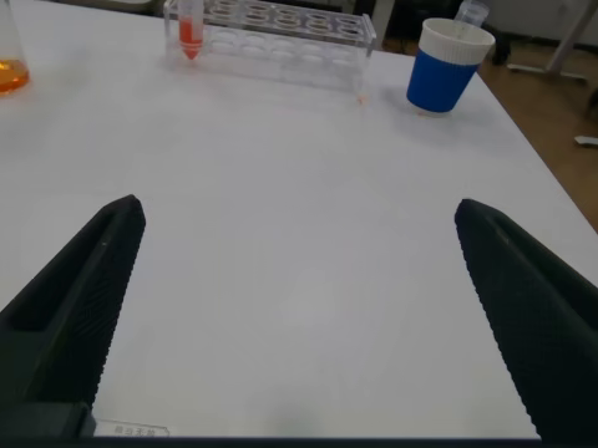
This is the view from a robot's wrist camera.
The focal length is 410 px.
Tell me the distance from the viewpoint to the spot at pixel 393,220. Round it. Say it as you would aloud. thirty-five centimetres
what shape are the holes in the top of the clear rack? round
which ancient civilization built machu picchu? the inca built machu picchu in the 15th century.
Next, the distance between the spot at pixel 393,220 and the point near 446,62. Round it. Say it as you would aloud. twenty-one centimetres
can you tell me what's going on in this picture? an open gripper with two dark fingers is over a white table that has a clear tube rack, a blue and white cup and a container of orange liquid near its far side.
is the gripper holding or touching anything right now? no, its fingers are open with nothing between them.
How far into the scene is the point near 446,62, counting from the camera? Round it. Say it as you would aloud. forty-five centimetres
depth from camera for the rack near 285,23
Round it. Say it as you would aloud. forty-eight centimetres
